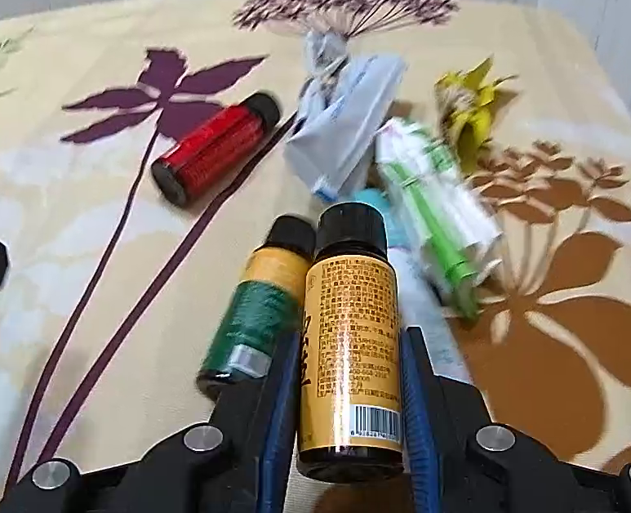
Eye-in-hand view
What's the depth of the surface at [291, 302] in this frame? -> 156 millimetres
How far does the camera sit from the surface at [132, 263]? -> 196 millimetres
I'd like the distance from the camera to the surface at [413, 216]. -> 170 millimetres
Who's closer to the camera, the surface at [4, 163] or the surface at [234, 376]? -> The surface at [234, 376]
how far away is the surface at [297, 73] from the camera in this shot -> 285 millimetres
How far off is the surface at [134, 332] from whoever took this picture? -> 175 millimetres
